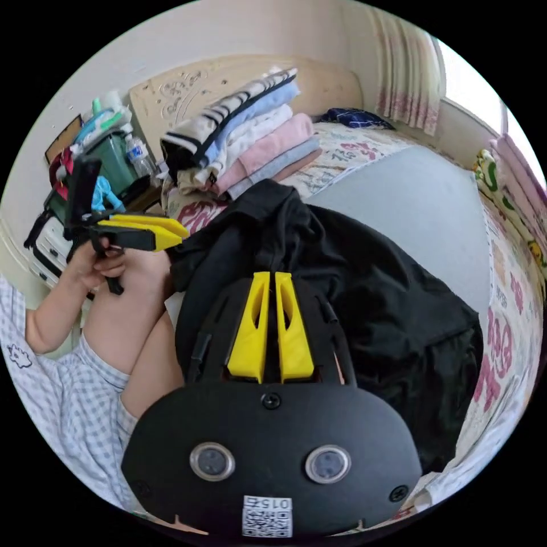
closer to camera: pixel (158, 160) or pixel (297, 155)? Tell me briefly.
Pixel (297, 155), I think.
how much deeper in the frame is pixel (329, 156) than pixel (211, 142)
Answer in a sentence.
Pixel (329, 156) sits 29.5 cm further back.
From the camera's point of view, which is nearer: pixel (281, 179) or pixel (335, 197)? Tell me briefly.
Going with pixel (335, 197).
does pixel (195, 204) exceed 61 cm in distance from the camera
nope
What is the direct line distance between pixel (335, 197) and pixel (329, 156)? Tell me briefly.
Approximately 35.6 cm.
